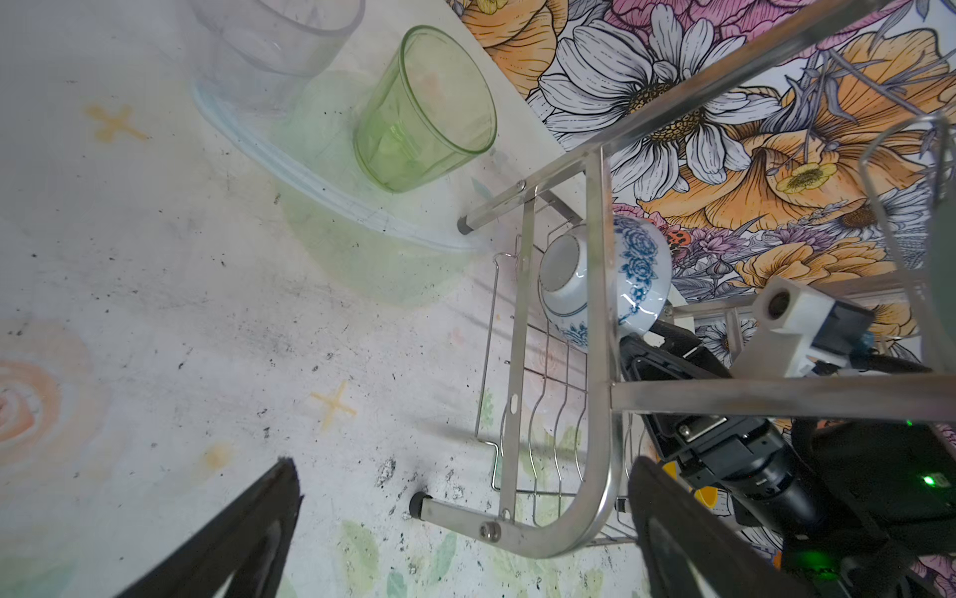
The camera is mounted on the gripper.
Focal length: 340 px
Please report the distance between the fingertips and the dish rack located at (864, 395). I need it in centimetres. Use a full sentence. Distance from the claw tips to the dish rack located at (864, 395) is estimated at 12.4 cm.
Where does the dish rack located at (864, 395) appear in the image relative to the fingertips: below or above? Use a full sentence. The dish rack located at (864, 395) appears above the fingertips in the image.
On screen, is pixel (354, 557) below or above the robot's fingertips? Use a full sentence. Pixel (354, 557) appears below the robot's fingertips in the picture.
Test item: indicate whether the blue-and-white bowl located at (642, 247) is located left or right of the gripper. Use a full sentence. To grasp the blue-and-white bowl, the jaws have to slide right.
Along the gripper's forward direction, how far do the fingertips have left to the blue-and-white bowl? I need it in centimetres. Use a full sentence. The approach depth from the fingertips to the blue-and-white bowl is about 17.1 cm.
